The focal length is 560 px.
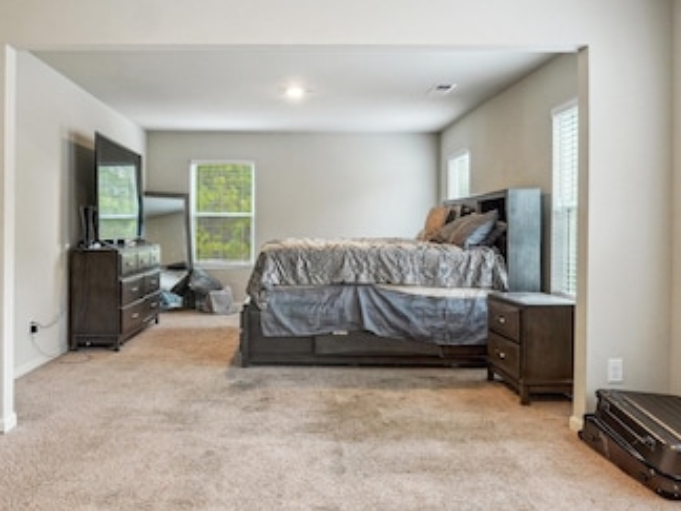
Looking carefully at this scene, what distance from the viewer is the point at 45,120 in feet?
14.0

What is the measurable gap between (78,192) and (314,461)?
366cm

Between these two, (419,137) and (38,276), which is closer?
(38,276)

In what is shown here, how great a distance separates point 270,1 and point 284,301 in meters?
2.24

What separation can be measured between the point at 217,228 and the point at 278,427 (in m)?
5.03

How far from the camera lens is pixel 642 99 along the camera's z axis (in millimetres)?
2978

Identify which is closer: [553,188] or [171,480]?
[171,480]

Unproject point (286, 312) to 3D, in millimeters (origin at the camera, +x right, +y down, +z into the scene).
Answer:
(-434, 432, 4314)

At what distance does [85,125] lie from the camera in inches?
201

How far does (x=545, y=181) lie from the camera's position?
4.54m

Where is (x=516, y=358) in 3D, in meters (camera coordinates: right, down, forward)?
(1.09, 0.64, 3.67)

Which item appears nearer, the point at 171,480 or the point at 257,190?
the point at 171,480

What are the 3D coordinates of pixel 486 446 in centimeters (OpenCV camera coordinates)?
(70, 94, 286)

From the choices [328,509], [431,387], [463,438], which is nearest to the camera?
[328,509]

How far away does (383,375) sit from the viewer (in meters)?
4.22

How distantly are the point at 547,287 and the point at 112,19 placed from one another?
143 inches

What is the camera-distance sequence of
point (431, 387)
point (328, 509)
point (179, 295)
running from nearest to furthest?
point (328, 509) < point (431, 387) < point (179, 295)

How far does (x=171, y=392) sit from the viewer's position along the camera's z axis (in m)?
3.59

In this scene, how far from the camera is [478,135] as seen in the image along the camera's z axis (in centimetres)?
605

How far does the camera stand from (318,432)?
2.98 meters

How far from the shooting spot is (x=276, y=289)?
170 inches

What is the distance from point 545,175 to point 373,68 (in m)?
1.60

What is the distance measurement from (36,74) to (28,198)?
0.98m
